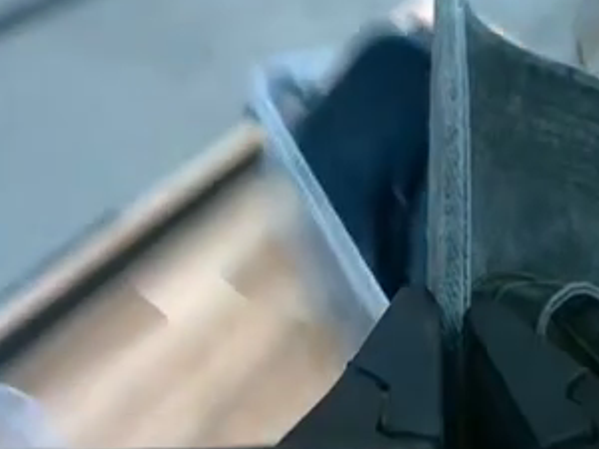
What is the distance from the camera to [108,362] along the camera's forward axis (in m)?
0.51

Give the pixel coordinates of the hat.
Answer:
(448,248)

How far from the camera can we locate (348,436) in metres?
0.06

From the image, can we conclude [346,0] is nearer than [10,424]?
No

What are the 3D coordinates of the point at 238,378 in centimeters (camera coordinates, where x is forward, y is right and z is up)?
(51.7, -4.5, -11.9)

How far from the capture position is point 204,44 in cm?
205.6

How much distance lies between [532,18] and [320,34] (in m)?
0.94

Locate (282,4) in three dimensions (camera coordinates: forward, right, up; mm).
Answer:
(2240, -53, 758)

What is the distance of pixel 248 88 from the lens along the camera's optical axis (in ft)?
6.51

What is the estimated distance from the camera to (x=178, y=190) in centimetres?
60.0

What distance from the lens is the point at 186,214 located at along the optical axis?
0.60 metres

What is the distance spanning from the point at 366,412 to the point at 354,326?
501 millimetres

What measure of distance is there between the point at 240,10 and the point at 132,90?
0.52m

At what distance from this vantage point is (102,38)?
6.538 ft

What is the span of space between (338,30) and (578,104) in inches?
84.46

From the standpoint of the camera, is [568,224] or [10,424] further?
[10,424]

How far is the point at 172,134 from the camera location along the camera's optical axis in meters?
1.83

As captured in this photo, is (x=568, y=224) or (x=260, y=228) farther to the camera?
(x=260, y=228)
